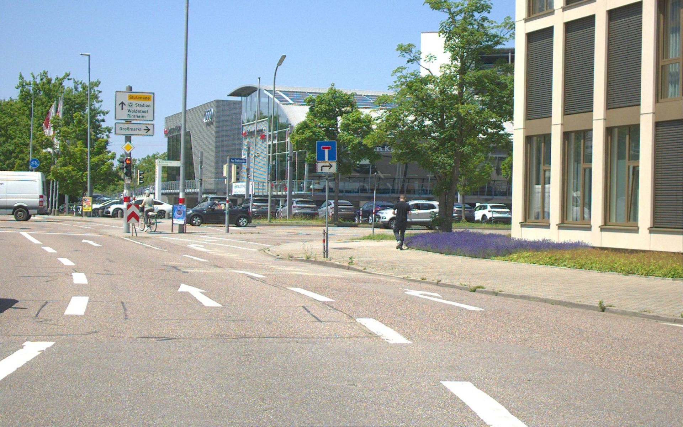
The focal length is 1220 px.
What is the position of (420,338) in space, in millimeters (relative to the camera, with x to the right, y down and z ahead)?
(877, 1391, 13150)

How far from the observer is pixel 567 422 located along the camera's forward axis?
26.4ft

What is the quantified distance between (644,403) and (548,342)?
440 centimetres

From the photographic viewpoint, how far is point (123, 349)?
37.2 feet

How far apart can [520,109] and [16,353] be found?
141 feet

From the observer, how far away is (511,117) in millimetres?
52814

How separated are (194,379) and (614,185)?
29.1 m

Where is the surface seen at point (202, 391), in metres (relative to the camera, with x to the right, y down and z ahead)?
(-1.01, 1.34, 9.02)

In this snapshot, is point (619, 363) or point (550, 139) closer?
point (619, 363)

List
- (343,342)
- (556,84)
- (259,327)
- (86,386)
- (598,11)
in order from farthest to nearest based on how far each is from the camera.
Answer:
(556,84)
(598,11)
(259,327)
(343,342)
(86,386)

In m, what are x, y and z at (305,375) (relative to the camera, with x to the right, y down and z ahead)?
(-0.28, 1.36, 10.07)

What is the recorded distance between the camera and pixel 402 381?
32.2 feet

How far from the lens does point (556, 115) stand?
40749 mm

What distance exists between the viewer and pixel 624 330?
1494 centimetres

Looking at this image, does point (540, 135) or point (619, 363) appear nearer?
point (619, 363)

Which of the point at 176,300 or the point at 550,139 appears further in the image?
the point at 550,139

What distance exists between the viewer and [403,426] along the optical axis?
307 inches

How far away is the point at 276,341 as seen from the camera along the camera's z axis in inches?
493

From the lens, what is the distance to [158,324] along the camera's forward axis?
13.9 m

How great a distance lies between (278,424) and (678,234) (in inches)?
1081

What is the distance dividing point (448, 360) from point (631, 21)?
27.3 meters

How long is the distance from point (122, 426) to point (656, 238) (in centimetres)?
2892

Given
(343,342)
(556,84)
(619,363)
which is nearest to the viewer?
(619,363)
